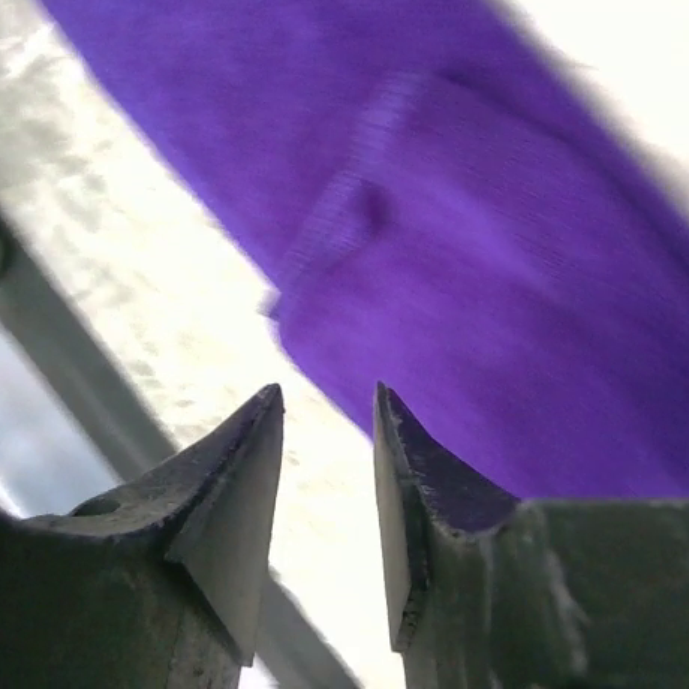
- how far is the purple towel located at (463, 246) away from the gripper tips
Answer in millimeters. No need to be exact. Spell it out.
- eighty millimetres
